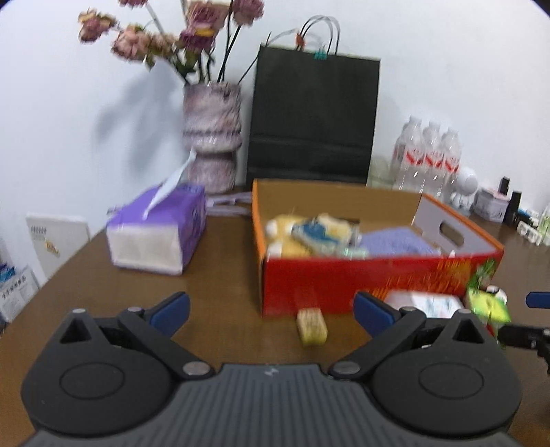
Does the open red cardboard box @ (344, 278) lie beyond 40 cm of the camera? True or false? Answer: False.
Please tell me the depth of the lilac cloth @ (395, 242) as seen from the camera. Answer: ~34.3 cm.
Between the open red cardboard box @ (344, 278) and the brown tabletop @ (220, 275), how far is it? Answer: ~14.9 cm.
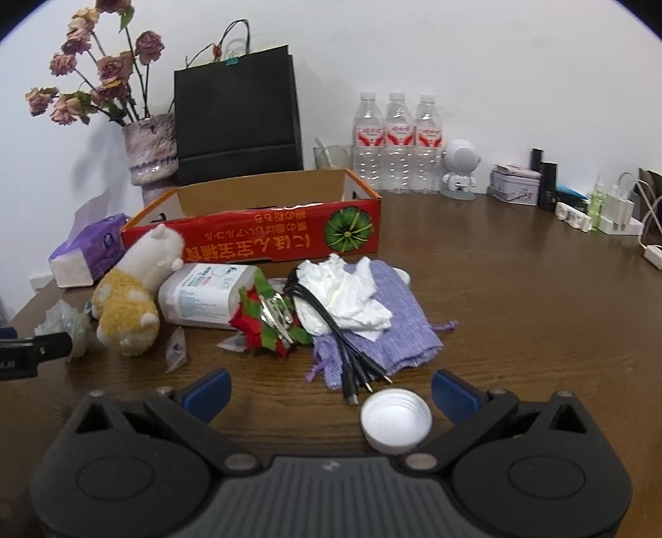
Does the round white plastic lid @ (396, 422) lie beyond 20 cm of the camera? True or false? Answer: False.
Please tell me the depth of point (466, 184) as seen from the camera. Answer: ~60.9 cm.
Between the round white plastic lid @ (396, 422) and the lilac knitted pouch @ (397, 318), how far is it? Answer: ~9.2 cm.
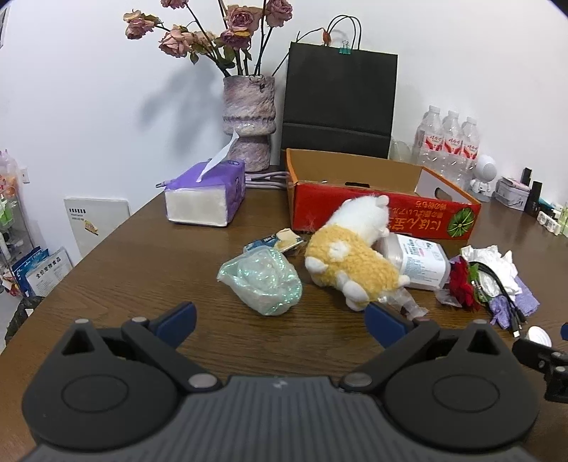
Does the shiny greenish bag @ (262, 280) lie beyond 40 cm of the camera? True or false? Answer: False.
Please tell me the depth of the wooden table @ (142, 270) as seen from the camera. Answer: ~29.9 cm.
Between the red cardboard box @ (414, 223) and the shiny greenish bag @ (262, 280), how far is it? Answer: ~26.9 cm.
